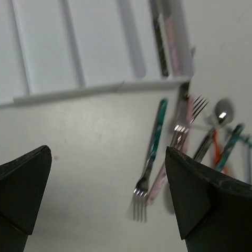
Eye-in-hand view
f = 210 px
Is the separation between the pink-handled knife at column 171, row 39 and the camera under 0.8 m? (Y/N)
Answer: Y
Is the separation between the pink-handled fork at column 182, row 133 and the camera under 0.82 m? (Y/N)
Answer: Y
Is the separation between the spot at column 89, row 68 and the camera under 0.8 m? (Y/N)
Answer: Y
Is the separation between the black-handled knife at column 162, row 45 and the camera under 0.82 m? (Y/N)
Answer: Y
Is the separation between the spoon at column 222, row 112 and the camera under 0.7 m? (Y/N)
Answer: Y
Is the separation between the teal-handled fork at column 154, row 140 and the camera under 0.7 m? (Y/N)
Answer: Y
